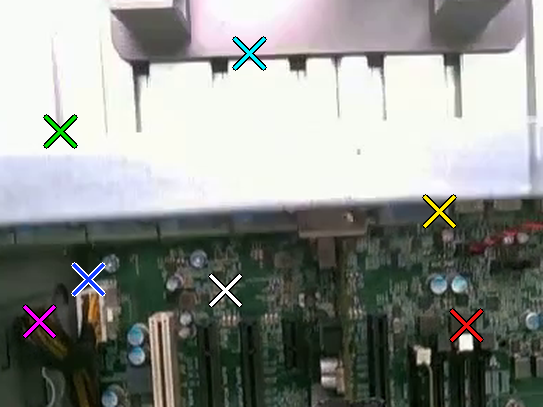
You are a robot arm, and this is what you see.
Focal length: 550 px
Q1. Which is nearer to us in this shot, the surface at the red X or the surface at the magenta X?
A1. the surface at the magenta X

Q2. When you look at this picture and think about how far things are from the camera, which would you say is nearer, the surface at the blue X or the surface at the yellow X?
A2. the surface at the yellow X

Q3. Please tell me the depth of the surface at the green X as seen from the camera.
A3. 0.292 metres

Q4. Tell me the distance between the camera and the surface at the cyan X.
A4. 0.289 metres

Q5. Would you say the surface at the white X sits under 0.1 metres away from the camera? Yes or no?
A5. no

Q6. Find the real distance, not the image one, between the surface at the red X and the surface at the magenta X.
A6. 0.187 metres

